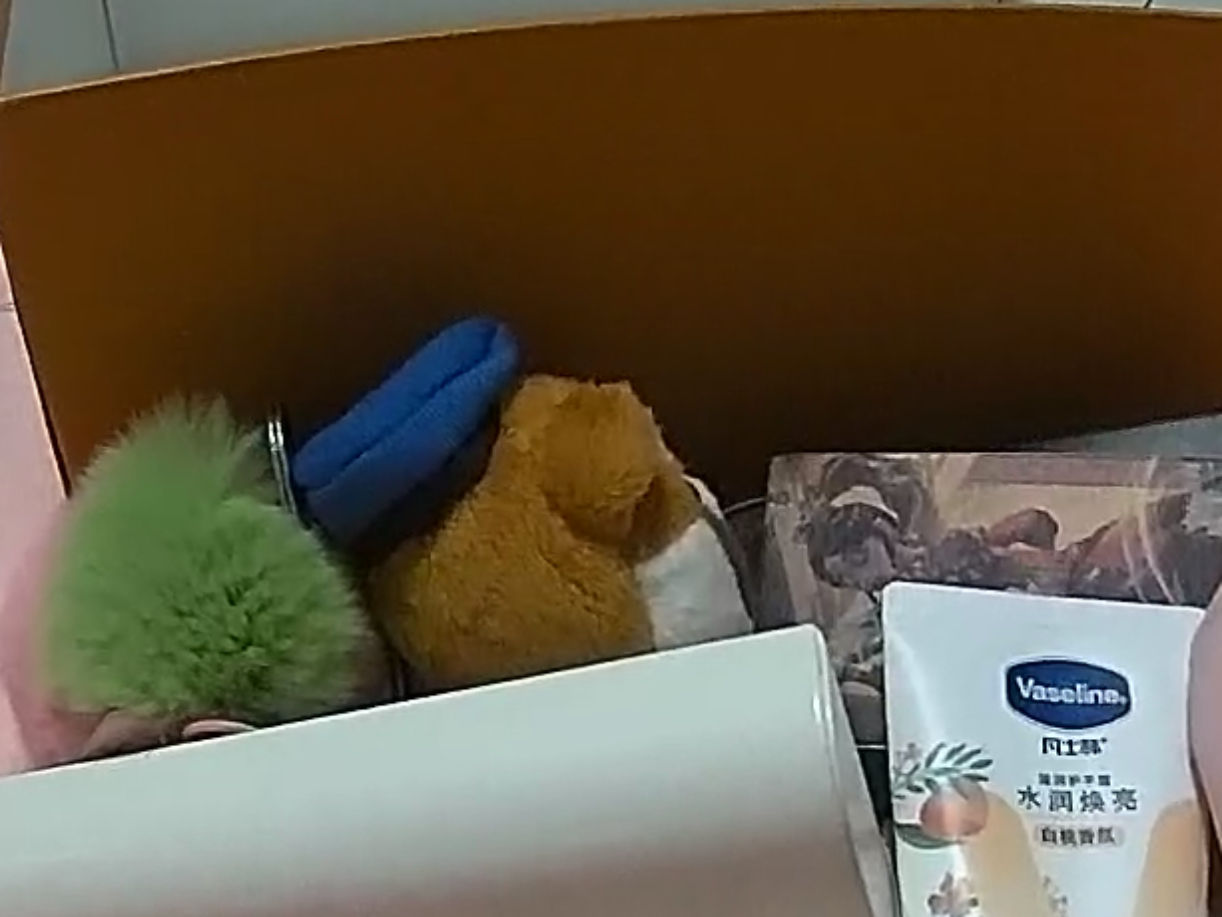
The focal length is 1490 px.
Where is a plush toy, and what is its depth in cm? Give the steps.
Location: (579, 547)
Edge pixels: (390, 554), (703, 492)
Size in pixels = √((703 - 390)² + (554 - 492)²) = 319 px
Actual size ≈ 5.1 cm
Distance from the camera = focal length · actual size / size in pixels = 1490 · 5.1 / 319 = 23.8 cm
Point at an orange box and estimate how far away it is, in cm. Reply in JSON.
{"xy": [844, 68], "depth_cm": 23.3}
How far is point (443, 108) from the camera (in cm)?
22.7
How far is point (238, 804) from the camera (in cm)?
21.2
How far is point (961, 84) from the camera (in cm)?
24.0
